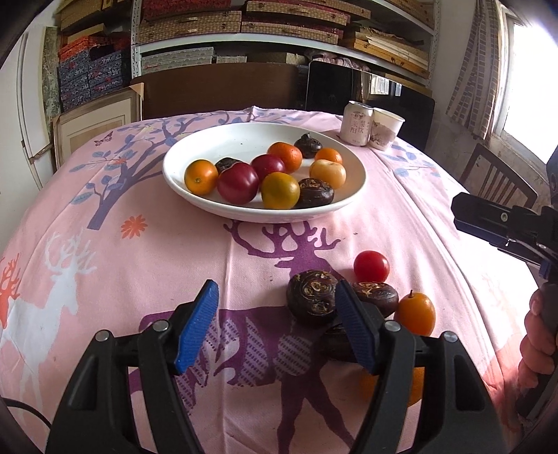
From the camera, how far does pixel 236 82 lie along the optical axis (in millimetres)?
896

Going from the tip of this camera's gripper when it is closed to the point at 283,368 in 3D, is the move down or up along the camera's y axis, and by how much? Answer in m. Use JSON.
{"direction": "down", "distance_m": 0.054}

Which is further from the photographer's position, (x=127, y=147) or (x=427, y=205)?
(x=127, y=147)

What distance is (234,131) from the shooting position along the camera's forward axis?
1.108 ft

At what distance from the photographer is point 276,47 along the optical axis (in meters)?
0.899

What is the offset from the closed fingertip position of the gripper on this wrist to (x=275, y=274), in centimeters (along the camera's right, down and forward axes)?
(0.0, 0.1, 3.9)

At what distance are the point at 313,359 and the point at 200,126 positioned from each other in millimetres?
462

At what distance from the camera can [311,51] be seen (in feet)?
3.051

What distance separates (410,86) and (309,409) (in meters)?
1.627

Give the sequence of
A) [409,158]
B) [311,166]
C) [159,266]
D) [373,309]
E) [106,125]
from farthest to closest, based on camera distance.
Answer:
[106,125]
[409,158]
[311,166]
[159,266]
[373,309]

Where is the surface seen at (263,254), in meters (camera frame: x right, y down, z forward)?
(-0.010, 0.021, 0.183)

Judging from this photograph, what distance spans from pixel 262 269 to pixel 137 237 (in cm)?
12.7

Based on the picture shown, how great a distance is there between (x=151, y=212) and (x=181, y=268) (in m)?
0.088

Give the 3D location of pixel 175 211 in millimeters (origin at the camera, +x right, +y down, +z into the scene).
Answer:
(-107, -20, 211)

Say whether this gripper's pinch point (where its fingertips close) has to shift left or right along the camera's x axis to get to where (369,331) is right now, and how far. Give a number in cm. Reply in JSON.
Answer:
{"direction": "right", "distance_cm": 3.6}

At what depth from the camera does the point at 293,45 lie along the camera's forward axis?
0.879 m

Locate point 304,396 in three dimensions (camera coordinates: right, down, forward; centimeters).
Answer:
(1.8, 10.4, 10.3)

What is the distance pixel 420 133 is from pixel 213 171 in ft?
5.071

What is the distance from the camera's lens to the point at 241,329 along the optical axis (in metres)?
0.135

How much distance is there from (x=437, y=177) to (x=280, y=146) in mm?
332

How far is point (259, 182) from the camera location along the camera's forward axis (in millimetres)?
207

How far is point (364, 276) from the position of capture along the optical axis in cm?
15.9

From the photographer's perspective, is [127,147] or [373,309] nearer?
[373,309]

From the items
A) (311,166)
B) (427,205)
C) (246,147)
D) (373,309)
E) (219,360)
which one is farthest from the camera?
(246,147)

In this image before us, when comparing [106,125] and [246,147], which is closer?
[246,147]

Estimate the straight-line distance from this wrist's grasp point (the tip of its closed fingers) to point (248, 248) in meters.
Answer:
0.063

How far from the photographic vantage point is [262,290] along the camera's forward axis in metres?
0.158
